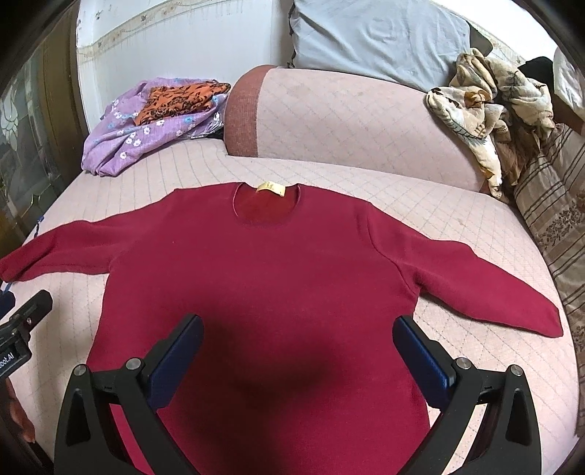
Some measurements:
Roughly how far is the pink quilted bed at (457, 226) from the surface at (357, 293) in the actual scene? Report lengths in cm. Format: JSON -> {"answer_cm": 27.5}
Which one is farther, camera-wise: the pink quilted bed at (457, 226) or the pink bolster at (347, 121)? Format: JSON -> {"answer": "pink bolster"}
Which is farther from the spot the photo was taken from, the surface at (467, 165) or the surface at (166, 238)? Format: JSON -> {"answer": "surface at (467, 165)"}
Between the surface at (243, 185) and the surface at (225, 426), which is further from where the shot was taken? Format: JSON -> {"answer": "surface at (243, 185)"}
